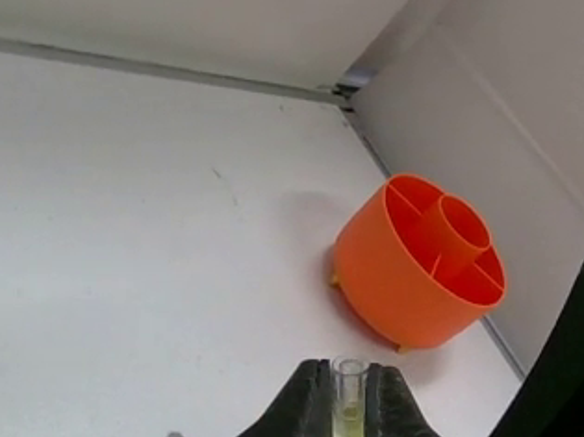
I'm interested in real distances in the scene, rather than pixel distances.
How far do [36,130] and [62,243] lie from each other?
0.10 m

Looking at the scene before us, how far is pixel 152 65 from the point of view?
2.412 ft

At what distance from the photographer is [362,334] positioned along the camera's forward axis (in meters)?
0.64

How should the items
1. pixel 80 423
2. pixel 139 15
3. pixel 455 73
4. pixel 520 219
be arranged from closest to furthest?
pixel 80 423 < pixel 139 15 < pixel 520 219 < pixel 455 73

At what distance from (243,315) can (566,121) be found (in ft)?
1.51

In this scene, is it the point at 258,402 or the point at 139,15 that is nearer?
the point at 258,402

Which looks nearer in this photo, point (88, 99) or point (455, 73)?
point (88, 99)

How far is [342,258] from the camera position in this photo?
643mm

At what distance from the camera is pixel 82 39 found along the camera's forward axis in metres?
0.68

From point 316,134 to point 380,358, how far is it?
29.7 cm

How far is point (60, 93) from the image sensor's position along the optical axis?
0.61 m

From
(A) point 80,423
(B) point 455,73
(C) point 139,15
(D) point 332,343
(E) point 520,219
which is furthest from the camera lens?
(B) point 455,73

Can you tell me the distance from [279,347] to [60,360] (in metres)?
0.17

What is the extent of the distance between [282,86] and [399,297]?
0.37 m

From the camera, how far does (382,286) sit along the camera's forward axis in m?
0.61

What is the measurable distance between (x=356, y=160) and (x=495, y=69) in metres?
0.20

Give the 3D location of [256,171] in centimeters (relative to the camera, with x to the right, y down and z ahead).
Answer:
(-3.2, -4.3, 71.0)

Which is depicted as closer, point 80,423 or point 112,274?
point 80,423

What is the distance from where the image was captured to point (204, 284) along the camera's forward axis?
566mm

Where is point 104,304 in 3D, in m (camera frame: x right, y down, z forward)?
(-0.123, 0.058, 0.497)

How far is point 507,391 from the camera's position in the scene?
72.1 cm

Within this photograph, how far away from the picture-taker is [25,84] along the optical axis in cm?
59.5

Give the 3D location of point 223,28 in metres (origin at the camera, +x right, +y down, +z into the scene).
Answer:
(-0.065, -0.185, 0.754)
